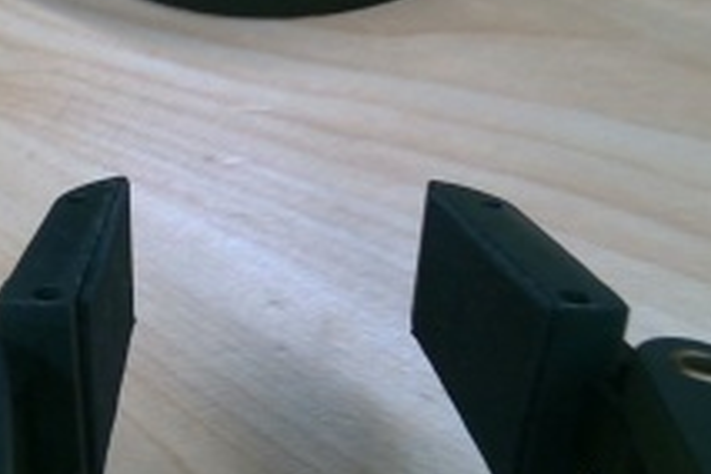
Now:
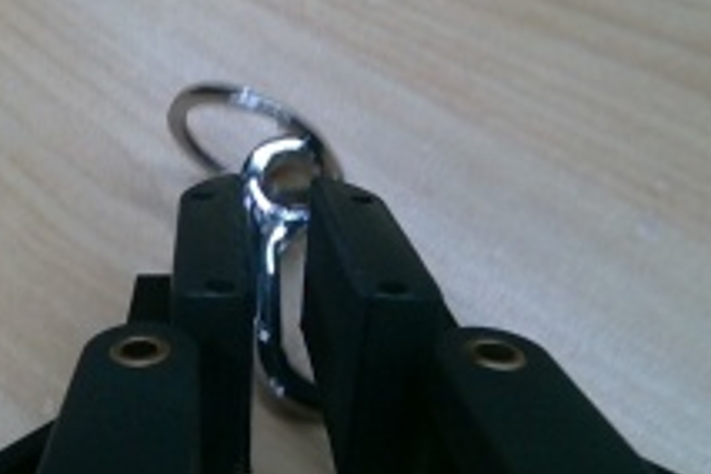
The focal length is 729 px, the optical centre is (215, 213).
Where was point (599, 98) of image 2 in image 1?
hidden
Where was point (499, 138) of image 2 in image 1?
[348, 290]
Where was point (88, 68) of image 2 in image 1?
out of view
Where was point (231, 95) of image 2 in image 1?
hidden
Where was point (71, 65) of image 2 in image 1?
out of view
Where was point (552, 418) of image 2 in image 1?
on the gripper
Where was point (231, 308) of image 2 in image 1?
on the gripper
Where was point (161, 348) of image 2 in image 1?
on the gripper
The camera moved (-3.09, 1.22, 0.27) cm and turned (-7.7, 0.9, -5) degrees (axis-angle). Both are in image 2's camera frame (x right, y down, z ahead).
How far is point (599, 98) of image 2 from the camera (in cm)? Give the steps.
In image 1: hidden, so can't triangulate
Depth ≈ 14.0 cm
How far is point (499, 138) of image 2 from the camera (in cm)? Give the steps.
In image 1: (348, 290)
Lens distortion: small
With the camera's turn undone = (348, 290) rotated by (7.7, -0.9, 5) degrees = (333, 202)
Disparity in x = 333 - 499 = -166 px
Pixels from centre = 333 - 215 = 118 px
Depth = (focal length × move right - pixels from centre × move ahead) / disparity = (729 × (-3.09) - 118 × 0.27) / (-166) = (-2252.61 - 31.86) / (-166) = -2284.47 / (-166) = 13.8 cm
